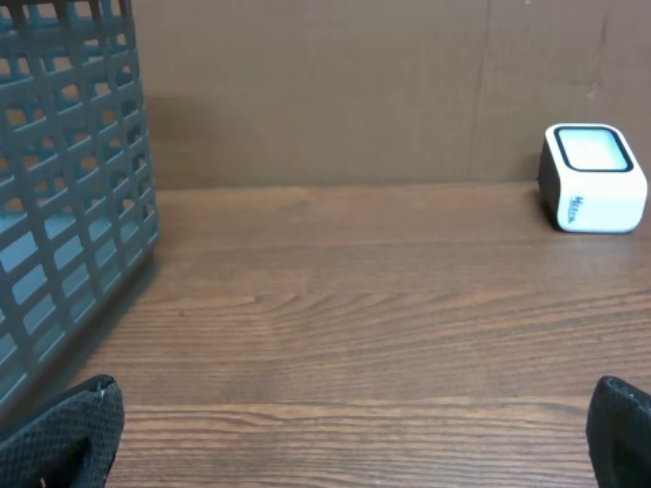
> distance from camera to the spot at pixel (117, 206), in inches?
13.9 inches
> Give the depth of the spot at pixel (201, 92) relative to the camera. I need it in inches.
23.2 inches
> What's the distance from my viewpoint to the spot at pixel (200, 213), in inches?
22.5 inches
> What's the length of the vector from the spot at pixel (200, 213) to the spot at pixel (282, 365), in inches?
11.8 inches
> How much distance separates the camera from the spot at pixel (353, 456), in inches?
10.4 inches
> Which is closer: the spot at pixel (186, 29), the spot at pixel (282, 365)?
the spot at pixel (282, 365)
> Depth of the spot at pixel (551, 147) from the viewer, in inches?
19.5 inches
